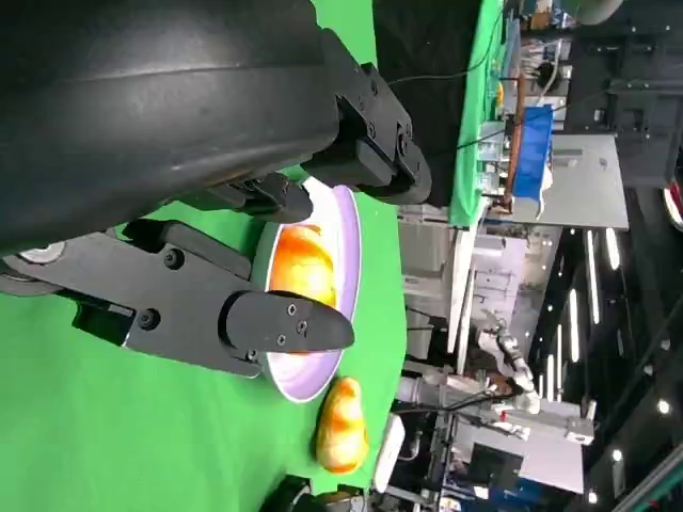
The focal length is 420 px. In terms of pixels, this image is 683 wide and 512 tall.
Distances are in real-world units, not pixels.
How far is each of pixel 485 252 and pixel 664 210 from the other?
235.1 centimetres

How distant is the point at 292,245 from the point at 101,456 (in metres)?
0.165

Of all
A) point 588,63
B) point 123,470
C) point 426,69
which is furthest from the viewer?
point 588,63

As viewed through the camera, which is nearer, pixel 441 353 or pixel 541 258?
pixel 441 353

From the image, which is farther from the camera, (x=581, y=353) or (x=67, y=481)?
(x=581, y=353)

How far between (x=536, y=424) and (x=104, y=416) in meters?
3.198

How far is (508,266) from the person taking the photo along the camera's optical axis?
6460 millimetres

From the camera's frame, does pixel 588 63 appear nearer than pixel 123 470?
No

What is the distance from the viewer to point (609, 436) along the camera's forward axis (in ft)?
16.066

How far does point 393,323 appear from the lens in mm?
758

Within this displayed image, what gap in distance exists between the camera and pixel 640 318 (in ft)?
15.744

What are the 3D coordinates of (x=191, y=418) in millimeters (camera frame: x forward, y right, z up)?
(256, -95, -99)

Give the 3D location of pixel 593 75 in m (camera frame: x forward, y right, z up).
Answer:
(2.130, 1.264, 0.940)

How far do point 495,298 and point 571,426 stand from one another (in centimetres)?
389.3

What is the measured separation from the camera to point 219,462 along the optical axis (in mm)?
289

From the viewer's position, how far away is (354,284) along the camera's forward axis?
1.492 feet

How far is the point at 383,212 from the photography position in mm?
618

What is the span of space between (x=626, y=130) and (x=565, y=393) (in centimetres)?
456.2

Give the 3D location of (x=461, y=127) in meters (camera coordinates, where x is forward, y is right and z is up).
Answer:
(1.002, 0.273, 0.313)

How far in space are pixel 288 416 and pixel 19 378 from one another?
263 millimetres

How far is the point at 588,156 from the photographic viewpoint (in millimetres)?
1569

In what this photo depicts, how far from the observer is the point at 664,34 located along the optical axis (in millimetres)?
1974

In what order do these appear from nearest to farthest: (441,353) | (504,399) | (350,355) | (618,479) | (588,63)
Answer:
(350,355) < (588,63) < (504,399) < (441,353) < (618,479)
